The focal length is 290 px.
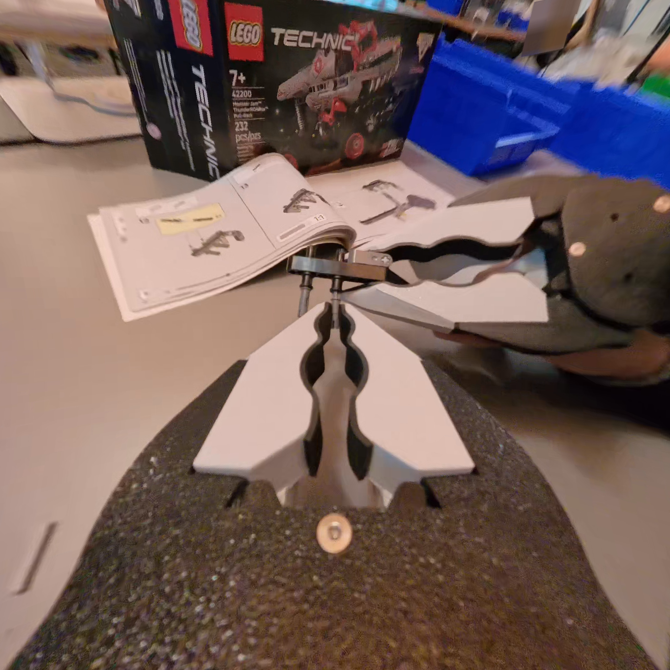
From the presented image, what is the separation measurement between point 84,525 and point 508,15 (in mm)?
4289

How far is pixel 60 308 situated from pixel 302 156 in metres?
0.270

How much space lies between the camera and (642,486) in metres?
0.182

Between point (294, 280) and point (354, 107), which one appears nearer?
point (294, 280)

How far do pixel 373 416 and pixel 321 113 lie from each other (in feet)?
1.119

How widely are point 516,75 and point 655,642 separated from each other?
69.6cm

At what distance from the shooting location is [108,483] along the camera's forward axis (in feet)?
0.459

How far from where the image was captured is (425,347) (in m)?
0.221

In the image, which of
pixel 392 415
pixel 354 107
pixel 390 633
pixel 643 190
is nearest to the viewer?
pixel 390 633

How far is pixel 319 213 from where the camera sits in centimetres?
24.6

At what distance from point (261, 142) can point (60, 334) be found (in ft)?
0.783

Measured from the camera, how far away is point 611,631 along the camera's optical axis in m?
0.042

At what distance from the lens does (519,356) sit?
0.232m

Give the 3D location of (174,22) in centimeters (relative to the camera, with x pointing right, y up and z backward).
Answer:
(-11.8, 23.0, -21.3)

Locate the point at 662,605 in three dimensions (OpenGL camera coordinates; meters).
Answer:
(0.168, -0.138, -0.145)

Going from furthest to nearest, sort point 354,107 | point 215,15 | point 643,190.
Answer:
point 354,107 > point 215,15 > point 643,190

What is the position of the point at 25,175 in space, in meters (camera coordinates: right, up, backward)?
(-0.279, 0.144, -0.261)

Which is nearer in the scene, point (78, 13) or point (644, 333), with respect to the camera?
point (644, 333)

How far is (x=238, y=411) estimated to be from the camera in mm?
78

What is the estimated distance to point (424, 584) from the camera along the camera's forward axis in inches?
1.73

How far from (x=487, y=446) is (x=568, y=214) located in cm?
13.2

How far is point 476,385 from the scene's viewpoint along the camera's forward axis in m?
0.208

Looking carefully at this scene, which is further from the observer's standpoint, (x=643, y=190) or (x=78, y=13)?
(x=78, y=13)
